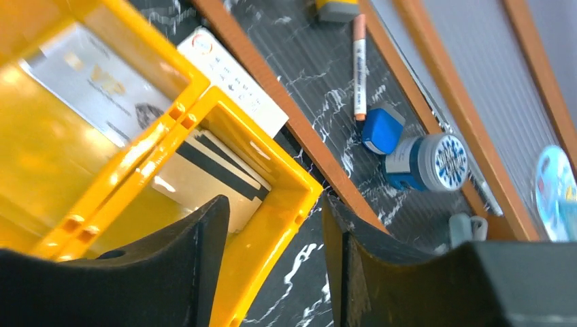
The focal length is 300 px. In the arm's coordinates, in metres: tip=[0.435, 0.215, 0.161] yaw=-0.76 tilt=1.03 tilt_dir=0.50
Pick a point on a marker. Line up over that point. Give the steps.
Marker: pixel (358, 65)
Spot straight below the gripper: (208, 196)
Offset right in the picture ≈ 0.161 m
Offset up in the picture ≈ 0.148 m
Picture right, in the arm's axes = (cos(yaw), sin(yaw)) = (cos(-0.76), sin(-0.76)) = (0.725, -0.689)
Picture up, in the arm's axes = (-sin(yaw), cos(yaw)) = (0.689, 0.725)
Move = offset right × picture right + offset up × picture up = 0.161 × (0.725, -0.689) + 0.148 × (0.689, 0.725) = (0.219, -0.004) m
New position = tip + move = (0.435, 0.215) + (0.219, -0.004) = (0.654, 0.211) m
Distance to move = √(0.219² + (-0.004)²) = 0.219 m
Already lined up (within 0.02 m)? 0.219 ≥ 0.02, so no
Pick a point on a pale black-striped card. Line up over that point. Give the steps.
Pale black-striped card: pixel (211, 170)
Spot straight below the gripper: (208, 196)
Offset right in the picture ≈ 0.001 m
Offset up in the picture ≈ 0.024 m
Picture right, in the arm's axes = (cos(yaw), sin(yaw)) = (cos(-0.76), sin(-0.76)) = (0.725, -0.689)
Picture up, in the arm's axes = (-sin(yaw), cos(yaw)) = (0.689, 0.725)
Move = offset right × picture right + offset up × picture up = 0.001 × (0.725, -0.689) + 0.024 × (0.689, 0.725) = (0.017, 0.017) m
New position = tip + move = (0.435, 0.215) + (0.017, 0.017) = (0.452, 0.232) m
Distance to move = √(0.017² + 0.017²) = 0.024 m
Already lined up (within 0.02 m)? 0.024 ≥ 0.02, so no
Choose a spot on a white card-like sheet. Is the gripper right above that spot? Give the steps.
White card-like sheet: pixel (235, 82)
Spot straight below the gripper: (208, 196)
Offset right in the picture ≈ 0.012 m
Offset up in the picture ≈ 0.100 m
Picture right, in the arm's axes = (cos(yaw), sin(yaw)) = (cos(-0.76), sin(-0.76)) = (0.725, -0.689)
Picture up, in the arm's axes = (-sin(yaw), cos(yaw)) = (0.689, 0.725)
Move = offset right × picture right + offset up × picture up = 0.012 × (0.725, -0.689) + 0.100 × (0.689, 0.725) = (0.078, 0.064) m
New position = tip + move = (0.435, 0.215) + (0.078, 0.064) = (0.513, 0.279) m
Distance to move = √(0.078² + 0.064²) = 0.101 m
Lined up (within 0.02 m)? 0.101 ≥ 0.02, so no
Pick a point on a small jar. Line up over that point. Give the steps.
Small jar: pixel (429, 162)
Spot straight below the gripper: (208, 196)
Offset right in the picture ≈ 0.208 m
Offset up in the picture ≈ 0.034 m
Picture right, in the arm's axes = (cos(yaw), sin(yaw)) = (cos(-0.76), sin(-0.76)) = (0.725, -0.689)
Picture up, in the arm's axes = (-sin(yaw), cos(yaw)) = (0.689, 0.725)
Move = offset right × picture right + offset up × picture up = 0.208 × (0.725, -0.689) + 0.034 × (0.689, 0.725) = (0.174, -0.119) m
New position = tip + move = (0.435, 0.215) + (0.174, -0.119) = (0.609, 0.096) m
Distance to move = √(0.174² + (-0.119)²) = 0.211 m
Already lined up (within 0.02 m)? 0.211 ≥ 0.02, so no
